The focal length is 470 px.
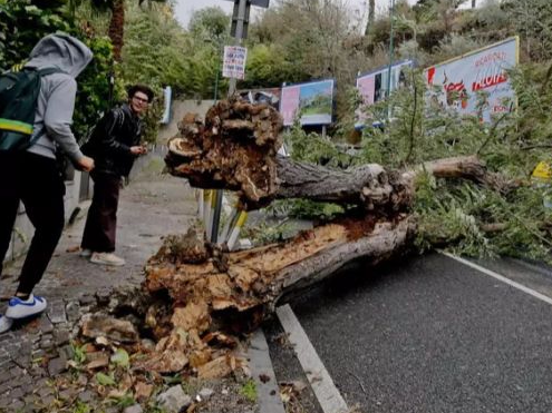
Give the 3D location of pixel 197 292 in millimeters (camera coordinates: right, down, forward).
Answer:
(-489, 561, 3257)

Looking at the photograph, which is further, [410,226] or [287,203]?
[287,203]

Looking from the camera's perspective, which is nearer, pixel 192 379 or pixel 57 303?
pixel 192 379

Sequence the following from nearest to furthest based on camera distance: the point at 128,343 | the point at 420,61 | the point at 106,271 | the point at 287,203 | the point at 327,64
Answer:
1. the point at 128,343
2. the point at 106,271
3. the point at 287,203
4. the point at 420,61
5. the point at 327,64

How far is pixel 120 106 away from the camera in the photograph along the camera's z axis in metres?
4.89

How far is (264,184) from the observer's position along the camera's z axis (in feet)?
11.6

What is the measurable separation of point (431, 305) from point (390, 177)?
148 cm

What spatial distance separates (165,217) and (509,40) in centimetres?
963

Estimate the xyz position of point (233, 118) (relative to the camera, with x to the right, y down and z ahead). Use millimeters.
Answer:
(-285, -634, 3463)

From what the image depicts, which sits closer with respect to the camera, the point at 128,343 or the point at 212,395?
the point at 212,395

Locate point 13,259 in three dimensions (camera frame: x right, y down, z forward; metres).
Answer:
(-2.41, 0.49, 4.97)

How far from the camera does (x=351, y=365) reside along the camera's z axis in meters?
3.05

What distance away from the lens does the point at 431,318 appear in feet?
12.2

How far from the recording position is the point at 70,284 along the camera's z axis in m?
4.30

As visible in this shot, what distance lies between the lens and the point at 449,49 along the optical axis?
18.0 metres

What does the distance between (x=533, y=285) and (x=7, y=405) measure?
4.40 m

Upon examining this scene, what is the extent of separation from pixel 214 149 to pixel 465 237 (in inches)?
140

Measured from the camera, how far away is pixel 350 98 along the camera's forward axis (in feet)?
18.3

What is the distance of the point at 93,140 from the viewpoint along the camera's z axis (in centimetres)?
487

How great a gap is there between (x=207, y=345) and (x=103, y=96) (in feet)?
17.1

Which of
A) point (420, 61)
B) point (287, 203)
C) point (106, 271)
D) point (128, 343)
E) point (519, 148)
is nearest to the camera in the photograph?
point (128, 343)

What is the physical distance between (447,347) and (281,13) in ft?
92.1

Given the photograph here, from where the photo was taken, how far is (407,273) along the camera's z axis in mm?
4991
